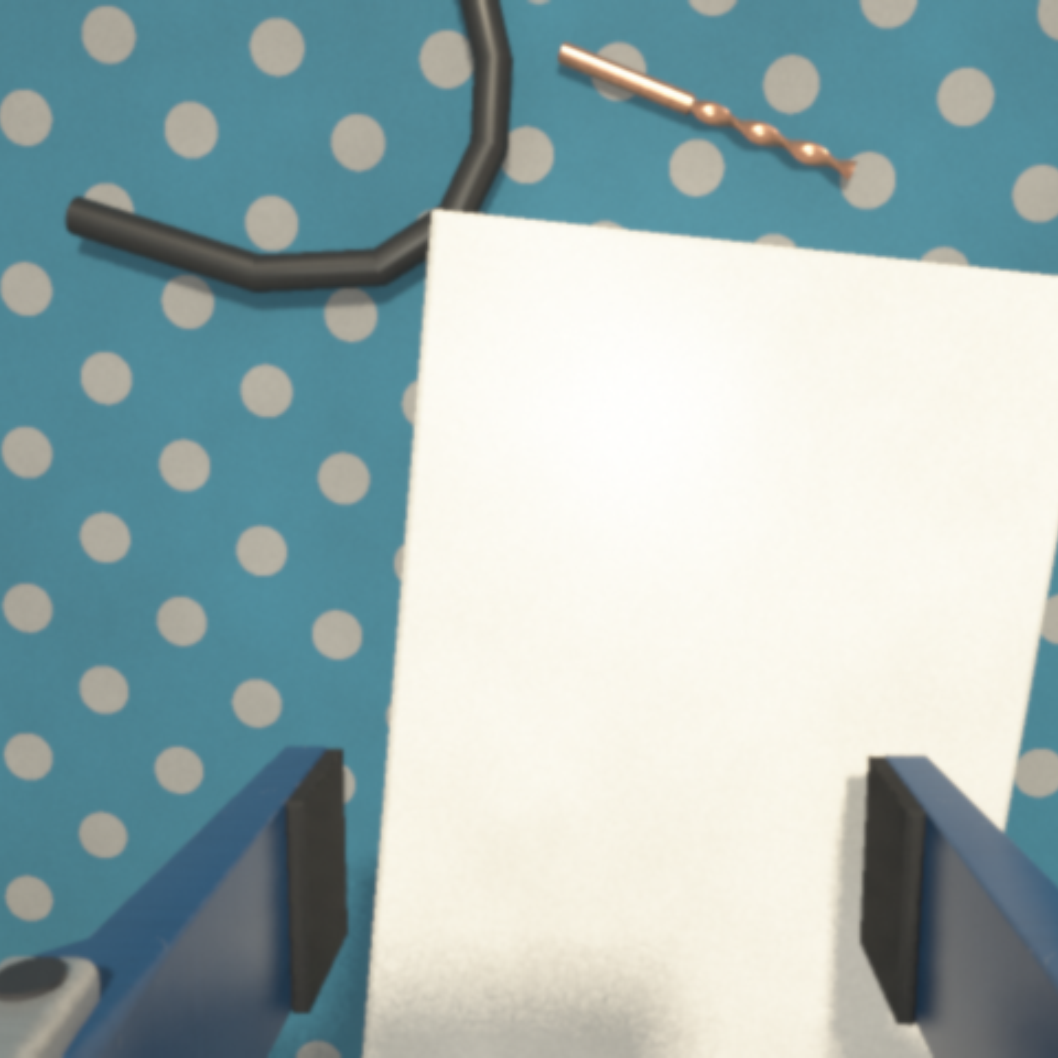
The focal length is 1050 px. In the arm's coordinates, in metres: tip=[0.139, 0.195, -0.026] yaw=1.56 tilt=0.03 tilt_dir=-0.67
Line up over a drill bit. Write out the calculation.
Drill bit: at (695, 106)
Spot straight below the gripper: (604, 815)
Error right in the picture ≈ 0.013 m
Error up in the picture ≈ 0.097 m
Picture right, in the arm's axes = (cos(yaw), sin(yaw)) = (cos(1.56), sin(1.56)) = (0.011, 1.000)
Picture up, in the arm's axes = (-sin(yaw), cos(yaw)) = (-1.000, 0.011)
Move = error right * picture right + error up * picture up = 0.013 * (0.011, 1.000) + 0.097 * (-1.000, 0.011) = (-0.097, 0.014) m
New position = tip + move = (0.139, 0.195) + (-0.097, 0.014) = (0.042, 0.209) m
Distance to move = sqrt((-0.097)^2 + 0.014^2) = 0.098 m
Lined up to begin with (within 0.02 m)? 0.098 >= 0.02, so no
